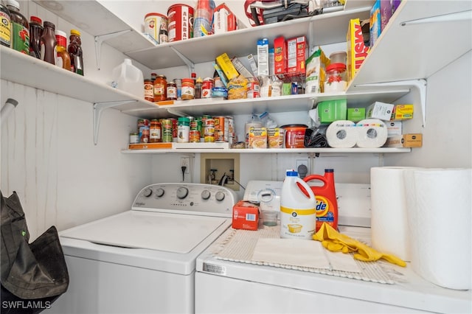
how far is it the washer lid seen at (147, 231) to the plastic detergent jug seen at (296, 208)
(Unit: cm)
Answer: 57.8
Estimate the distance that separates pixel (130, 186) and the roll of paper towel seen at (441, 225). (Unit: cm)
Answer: 133.0
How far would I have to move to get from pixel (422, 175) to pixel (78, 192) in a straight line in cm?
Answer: 124.5
